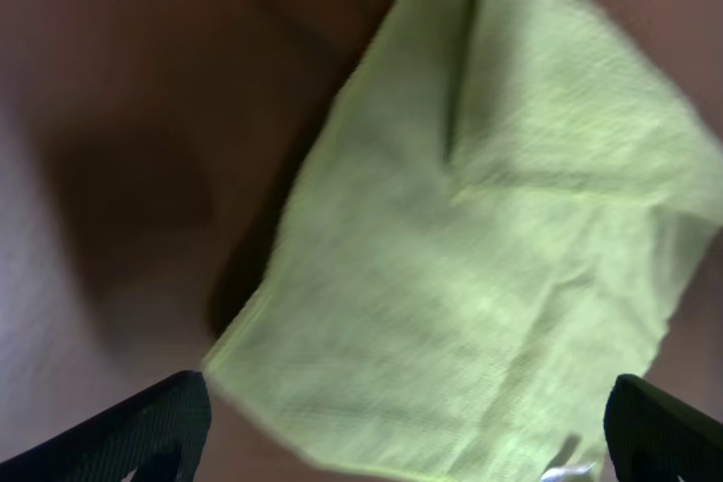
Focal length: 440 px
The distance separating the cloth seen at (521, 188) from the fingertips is 5.1 in.
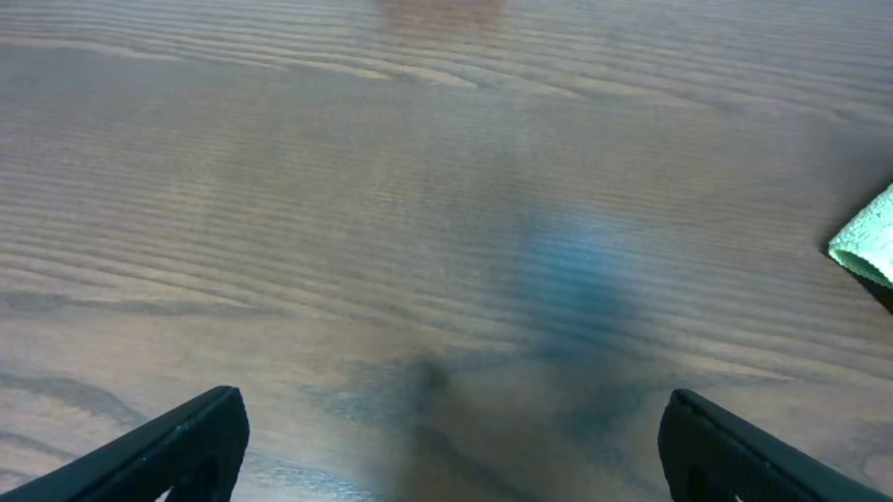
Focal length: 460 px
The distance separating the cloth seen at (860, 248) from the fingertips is 9.6 in.
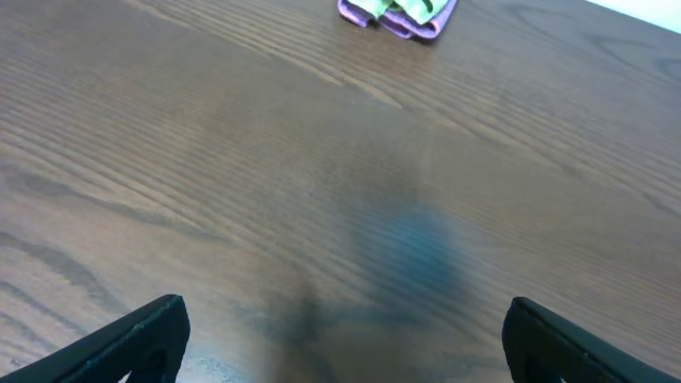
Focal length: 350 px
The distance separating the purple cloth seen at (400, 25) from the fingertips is 14.2 in.
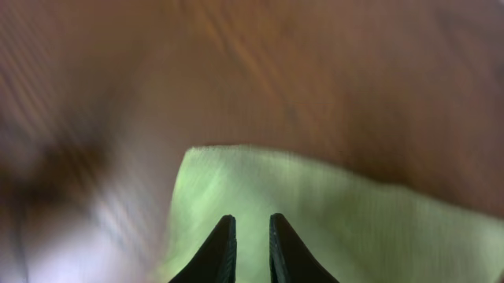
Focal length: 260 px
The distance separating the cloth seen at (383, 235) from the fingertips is 7.8 in.
